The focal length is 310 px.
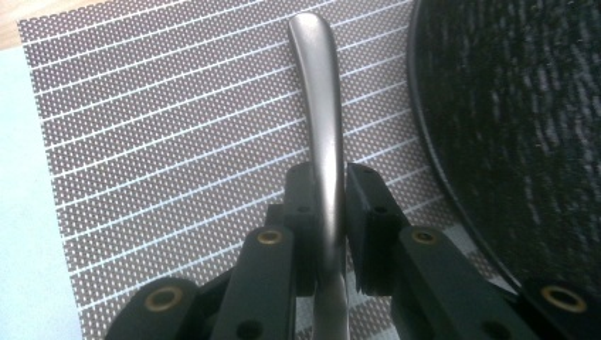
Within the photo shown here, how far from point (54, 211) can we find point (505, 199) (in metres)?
0.164

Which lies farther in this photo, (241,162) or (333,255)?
(241,162)

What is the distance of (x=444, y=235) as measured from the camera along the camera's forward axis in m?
0.071

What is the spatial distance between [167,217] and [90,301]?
38 mm

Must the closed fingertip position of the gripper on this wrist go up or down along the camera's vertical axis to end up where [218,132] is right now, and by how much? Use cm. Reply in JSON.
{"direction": "up", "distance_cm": 2.3}

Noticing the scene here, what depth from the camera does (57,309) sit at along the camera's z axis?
0.106 m

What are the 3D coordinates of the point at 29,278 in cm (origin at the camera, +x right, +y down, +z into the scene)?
(-9.7, 3.8, 10.9)

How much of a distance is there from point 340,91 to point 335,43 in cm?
2.5

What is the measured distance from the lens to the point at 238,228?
0.115 meters

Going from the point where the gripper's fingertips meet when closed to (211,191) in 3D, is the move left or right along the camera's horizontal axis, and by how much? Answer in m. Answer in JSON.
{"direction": "left", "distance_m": 0.044}

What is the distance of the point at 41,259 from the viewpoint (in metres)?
0.110

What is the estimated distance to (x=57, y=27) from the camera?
0.440 feet

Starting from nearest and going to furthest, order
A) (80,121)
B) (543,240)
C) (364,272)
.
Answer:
1. (364,272)
2. (543,240)
3. (80,121)

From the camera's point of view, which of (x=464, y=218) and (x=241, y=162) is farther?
(x=241, y=162)

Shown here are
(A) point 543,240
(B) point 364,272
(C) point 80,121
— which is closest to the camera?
(B) point 364,272

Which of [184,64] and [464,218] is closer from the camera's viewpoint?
[464,218]

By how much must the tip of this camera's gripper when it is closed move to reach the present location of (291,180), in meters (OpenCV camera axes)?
(-0.012, -0.004, -0.022)

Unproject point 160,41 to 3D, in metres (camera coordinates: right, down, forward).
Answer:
(-0.061, -0.056, 0.134)

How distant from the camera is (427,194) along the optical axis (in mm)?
121

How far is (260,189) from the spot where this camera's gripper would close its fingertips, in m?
0.026

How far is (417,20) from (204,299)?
115 mm

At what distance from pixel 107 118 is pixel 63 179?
0.094 feet

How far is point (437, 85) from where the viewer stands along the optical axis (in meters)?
0.110

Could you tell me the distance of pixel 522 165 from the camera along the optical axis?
0.367 ft

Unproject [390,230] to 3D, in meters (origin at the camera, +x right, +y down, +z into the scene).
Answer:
(0.022, 0.014, 0.074)

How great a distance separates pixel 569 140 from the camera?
117 millimetres

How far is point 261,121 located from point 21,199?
0.096m
